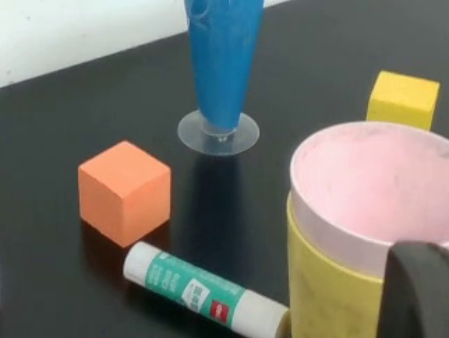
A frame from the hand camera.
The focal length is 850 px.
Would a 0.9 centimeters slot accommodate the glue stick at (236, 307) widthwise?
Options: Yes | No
No
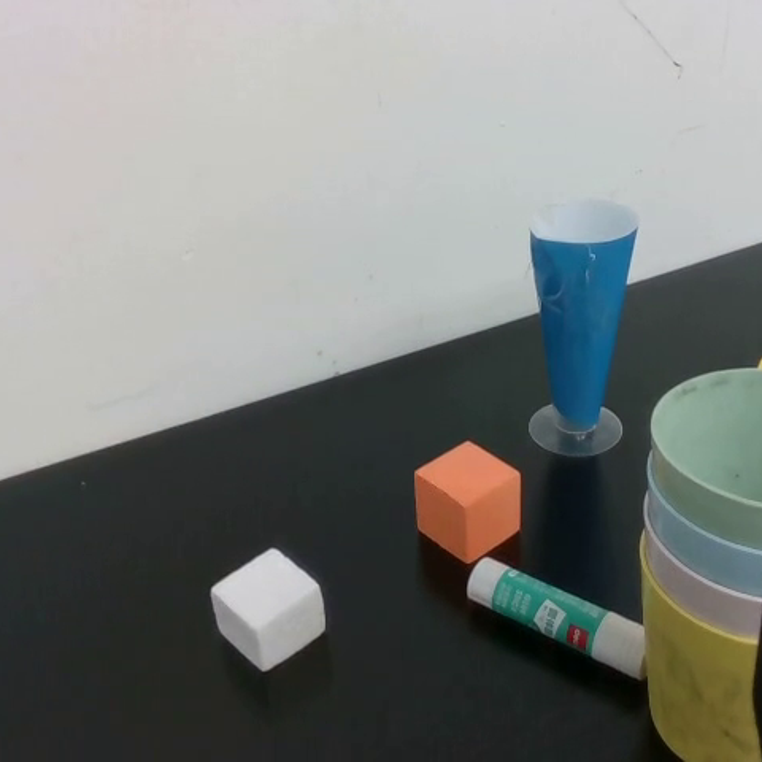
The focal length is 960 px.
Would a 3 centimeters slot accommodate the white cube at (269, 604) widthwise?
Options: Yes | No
No
